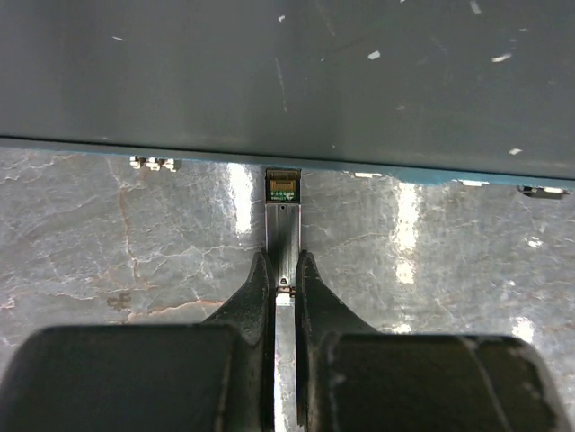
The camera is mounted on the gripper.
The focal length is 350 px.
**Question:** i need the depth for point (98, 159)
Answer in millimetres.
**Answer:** About 142 millimetres

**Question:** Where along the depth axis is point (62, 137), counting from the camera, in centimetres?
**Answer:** About 9.6 centimetres

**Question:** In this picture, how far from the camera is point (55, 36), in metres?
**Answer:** About 0.087 metres

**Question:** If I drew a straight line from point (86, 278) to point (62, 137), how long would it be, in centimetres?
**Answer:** About 9.1 centimetres

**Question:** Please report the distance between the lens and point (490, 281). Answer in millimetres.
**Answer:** About 158 millimetres

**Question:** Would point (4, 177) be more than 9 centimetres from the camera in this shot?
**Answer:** Yes

